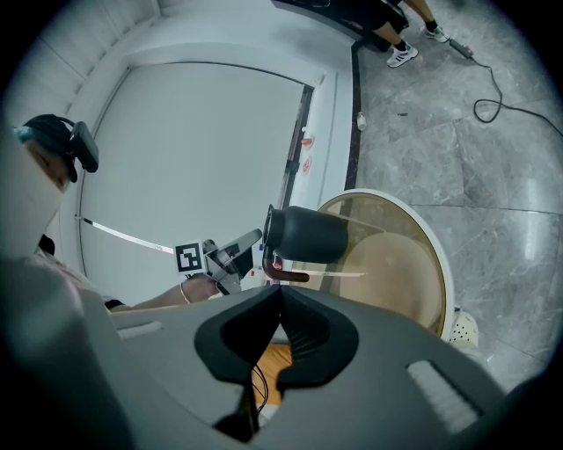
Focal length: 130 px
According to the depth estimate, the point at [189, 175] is 0.81 m from the camera.
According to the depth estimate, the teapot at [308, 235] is 0.28 m from the camera.
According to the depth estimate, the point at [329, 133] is 0.80 m from the camera.
